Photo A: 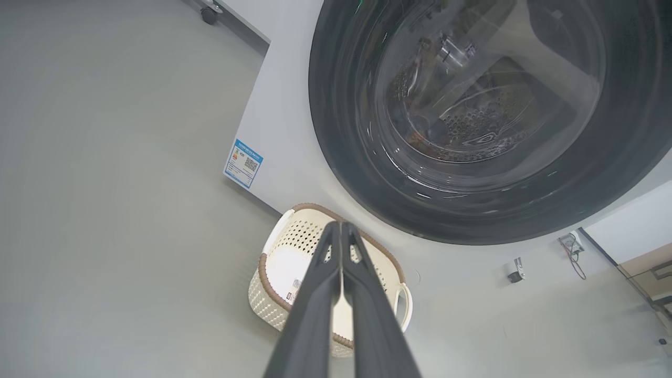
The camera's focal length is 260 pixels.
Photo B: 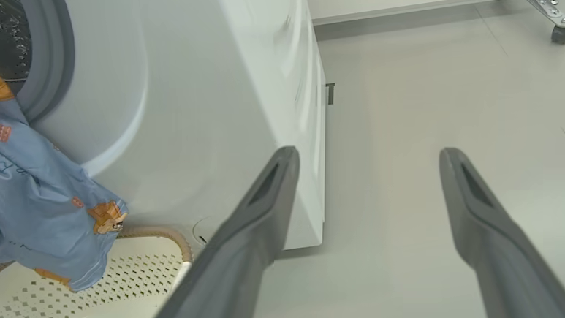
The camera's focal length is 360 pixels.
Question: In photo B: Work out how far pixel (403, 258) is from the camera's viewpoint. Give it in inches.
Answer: ~19.8 inches

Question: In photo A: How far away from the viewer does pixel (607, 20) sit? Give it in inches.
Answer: ~9.6 inches

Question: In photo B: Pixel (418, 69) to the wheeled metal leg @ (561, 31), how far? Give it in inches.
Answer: ~13.6 inches

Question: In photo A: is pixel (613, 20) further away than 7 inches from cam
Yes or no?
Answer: yes

